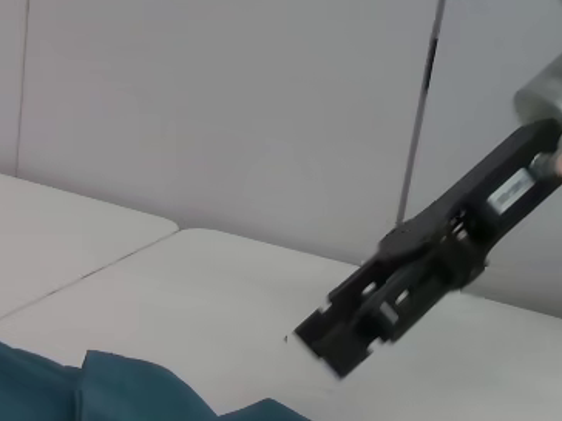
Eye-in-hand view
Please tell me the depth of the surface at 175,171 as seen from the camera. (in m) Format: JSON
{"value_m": 0.863}
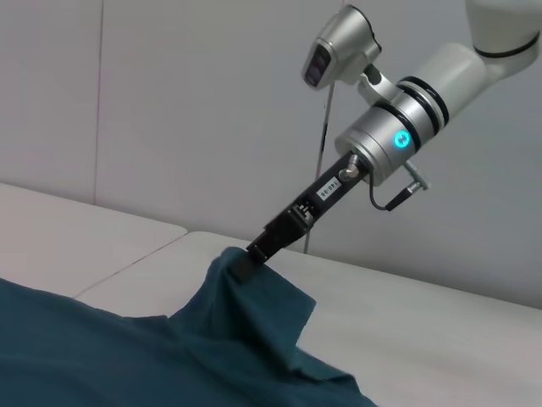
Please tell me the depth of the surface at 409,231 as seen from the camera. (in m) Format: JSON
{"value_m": 0.751}
